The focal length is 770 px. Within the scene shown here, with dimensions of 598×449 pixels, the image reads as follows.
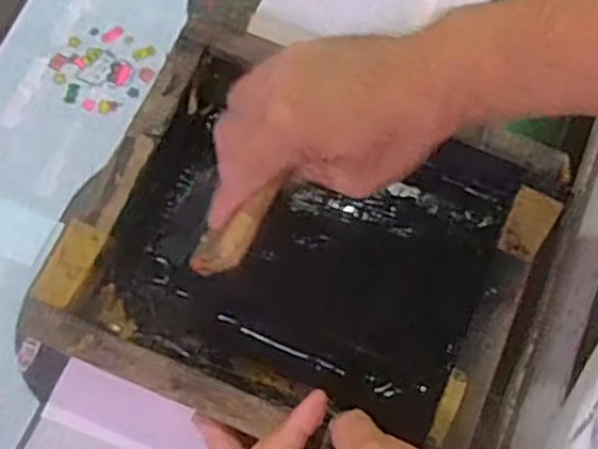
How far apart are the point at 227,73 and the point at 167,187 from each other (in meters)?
0.098

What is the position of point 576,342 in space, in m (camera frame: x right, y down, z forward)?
(0.191, 0.082, 0.512)

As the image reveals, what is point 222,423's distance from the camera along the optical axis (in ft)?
1.532

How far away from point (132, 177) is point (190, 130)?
0.056m

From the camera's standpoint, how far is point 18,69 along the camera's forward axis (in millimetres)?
611

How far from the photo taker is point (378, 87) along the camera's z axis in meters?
0.409

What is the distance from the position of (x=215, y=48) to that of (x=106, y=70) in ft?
0.344

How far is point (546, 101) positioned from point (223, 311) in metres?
0.262

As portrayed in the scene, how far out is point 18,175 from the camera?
1.901ft

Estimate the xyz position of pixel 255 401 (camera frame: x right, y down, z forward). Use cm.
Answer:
(-2.5, 10.7, 46.6)

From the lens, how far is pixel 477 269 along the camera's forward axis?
53.2cm

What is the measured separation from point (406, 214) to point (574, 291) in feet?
0.425

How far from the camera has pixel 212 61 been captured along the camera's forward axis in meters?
0.564

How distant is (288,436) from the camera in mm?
432

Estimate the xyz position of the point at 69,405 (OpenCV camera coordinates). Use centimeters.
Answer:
(-14.8, 11.9, 51.9)

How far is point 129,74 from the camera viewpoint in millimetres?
607

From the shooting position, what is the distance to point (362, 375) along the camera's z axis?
51.3 cm
